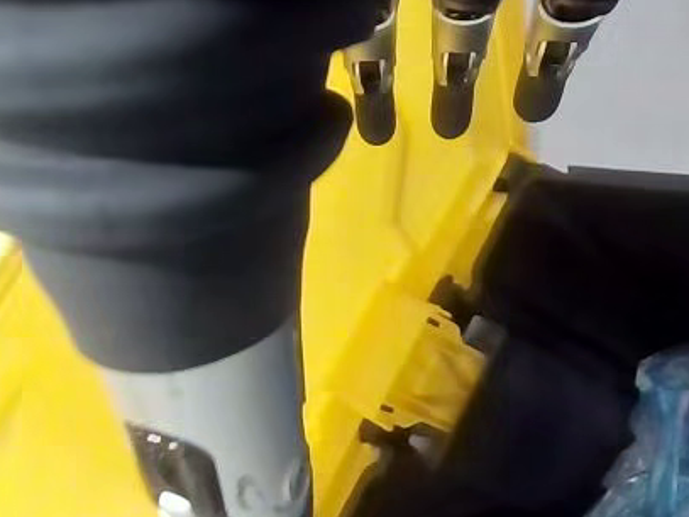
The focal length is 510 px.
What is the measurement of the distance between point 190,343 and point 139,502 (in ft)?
0.810

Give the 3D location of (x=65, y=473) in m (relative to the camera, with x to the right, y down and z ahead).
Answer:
(-0.126, 0.096, 0.252)

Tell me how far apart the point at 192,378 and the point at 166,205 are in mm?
21

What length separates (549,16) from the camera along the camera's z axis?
0.104 m

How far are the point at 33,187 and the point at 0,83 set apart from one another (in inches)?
0.41

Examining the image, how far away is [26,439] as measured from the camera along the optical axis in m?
0.239

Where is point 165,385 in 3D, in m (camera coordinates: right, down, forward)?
(-0.020, 0.014, 0.062)

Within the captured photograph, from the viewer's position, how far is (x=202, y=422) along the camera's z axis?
0.209 feet

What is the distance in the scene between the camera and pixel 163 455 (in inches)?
2.60

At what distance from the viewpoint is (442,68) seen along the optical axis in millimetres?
150

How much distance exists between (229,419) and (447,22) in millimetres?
102

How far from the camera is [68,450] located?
0.248 meters

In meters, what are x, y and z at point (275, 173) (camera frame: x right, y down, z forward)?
(-0.008, -0.009, 0.057)

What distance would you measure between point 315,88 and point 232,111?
0.011 m

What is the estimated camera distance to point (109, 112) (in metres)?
0.050

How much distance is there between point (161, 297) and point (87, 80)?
23 mm

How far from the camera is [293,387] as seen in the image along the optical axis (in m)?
0.071

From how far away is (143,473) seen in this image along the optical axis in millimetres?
68
